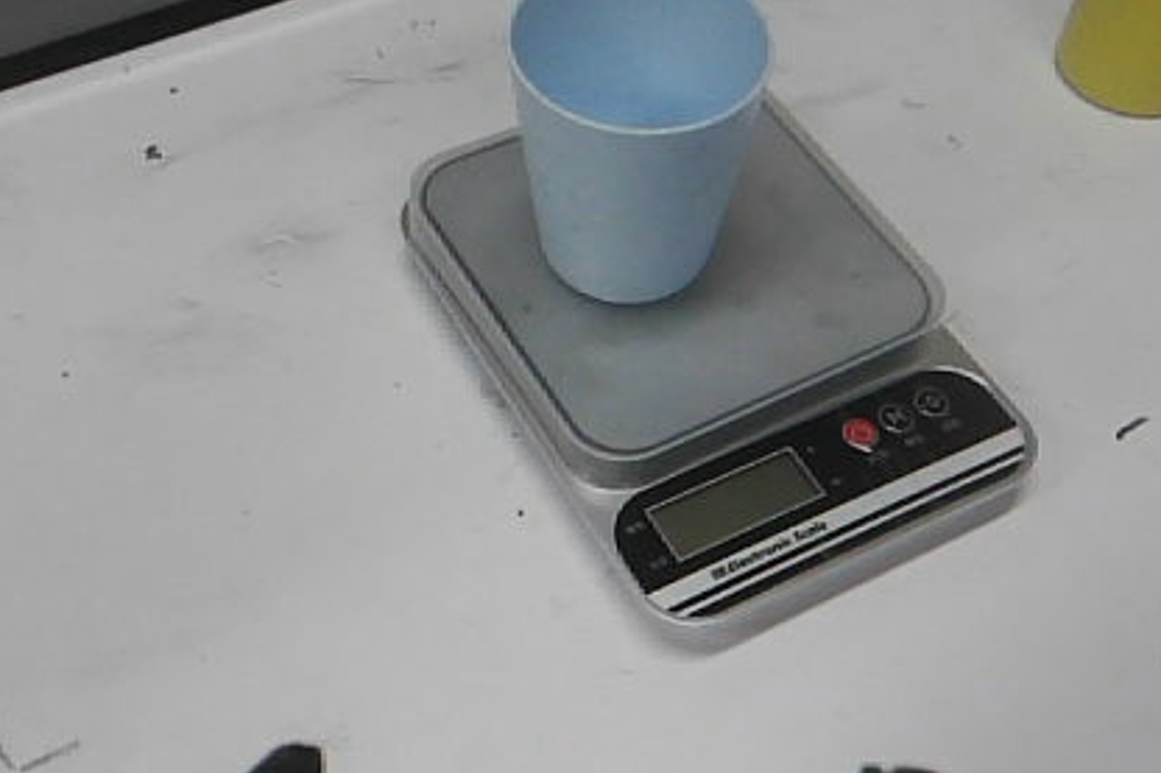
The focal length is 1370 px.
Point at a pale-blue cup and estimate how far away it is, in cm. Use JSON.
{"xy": [637, 54], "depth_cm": 42.8}
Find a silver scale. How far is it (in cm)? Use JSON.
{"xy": [763, 433], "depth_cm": 44.1}
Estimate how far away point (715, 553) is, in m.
0.416
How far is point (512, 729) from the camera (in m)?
0.404
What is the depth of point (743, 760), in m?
0.402
